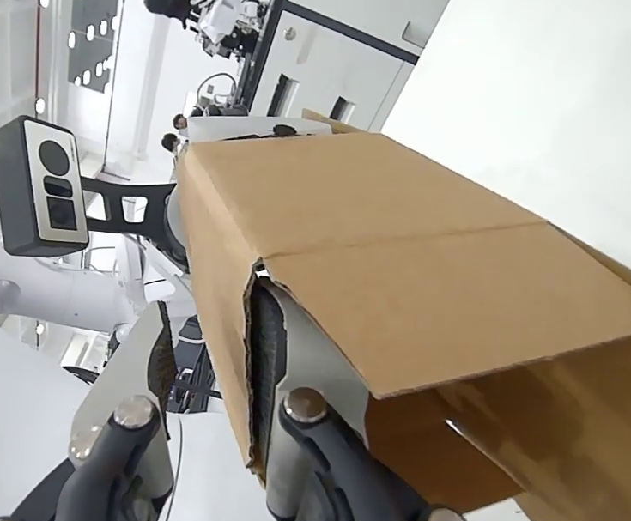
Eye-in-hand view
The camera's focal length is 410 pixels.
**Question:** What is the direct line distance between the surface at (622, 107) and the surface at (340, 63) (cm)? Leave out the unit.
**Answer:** 71.5

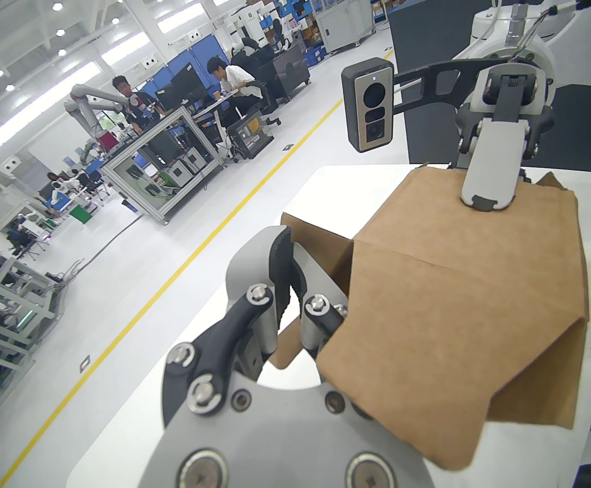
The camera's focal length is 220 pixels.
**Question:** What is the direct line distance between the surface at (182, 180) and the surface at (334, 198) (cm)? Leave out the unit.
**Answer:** 268.8

